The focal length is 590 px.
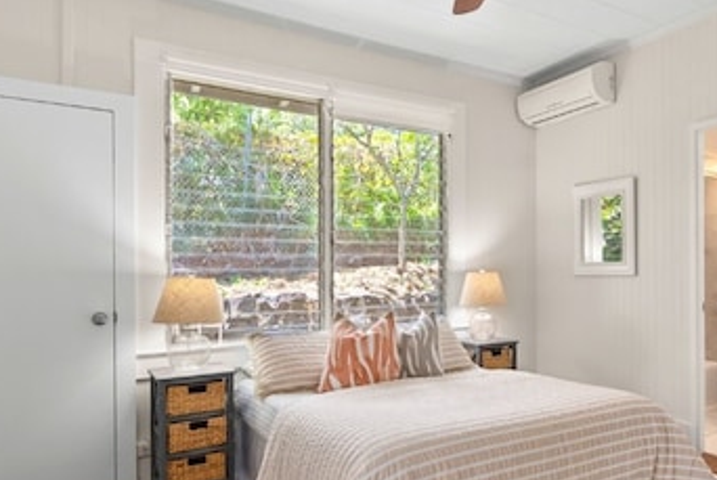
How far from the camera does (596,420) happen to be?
2298 mm

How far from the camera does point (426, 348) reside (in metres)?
3.36

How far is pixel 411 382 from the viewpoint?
3.16m

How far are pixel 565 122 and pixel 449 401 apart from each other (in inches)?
115

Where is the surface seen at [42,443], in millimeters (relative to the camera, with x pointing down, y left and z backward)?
(1060, 1572, -3347)

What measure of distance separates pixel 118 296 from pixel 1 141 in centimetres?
93

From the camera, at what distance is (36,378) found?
11.0 feet

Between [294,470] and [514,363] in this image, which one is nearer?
[294,470]

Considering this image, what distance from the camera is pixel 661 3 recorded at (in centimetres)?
340

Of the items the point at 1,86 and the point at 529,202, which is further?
the point at 529,202

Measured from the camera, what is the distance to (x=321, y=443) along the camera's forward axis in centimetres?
231

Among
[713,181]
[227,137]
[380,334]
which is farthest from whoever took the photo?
[713,181]

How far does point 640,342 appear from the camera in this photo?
3859 millimetres

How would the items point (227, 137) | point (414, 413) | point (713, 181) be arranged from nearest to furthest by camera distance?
point (414, 413) → point (227, 137) → point (713, 181)

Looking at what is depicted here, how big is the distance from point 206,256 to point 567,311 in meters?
2.71

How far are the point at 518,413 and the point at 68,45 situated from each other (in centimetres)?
303

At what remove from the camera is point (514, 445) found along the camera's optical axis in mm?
2125

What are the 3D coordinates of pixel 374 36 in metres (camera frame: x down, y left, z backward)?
(-1.38, -0.14, -4.20)

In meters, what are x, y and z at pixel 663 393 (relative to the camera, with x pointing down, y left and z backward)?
(1.05, -2.09, -3.67)

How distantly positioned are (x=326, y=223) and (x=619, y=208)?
211 centimetres

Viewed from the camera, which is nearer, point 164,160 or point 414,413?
point 414,413

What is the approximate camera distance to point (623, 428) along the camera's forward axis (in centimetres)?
232

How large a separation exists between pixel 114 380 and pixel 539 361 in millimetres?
3137
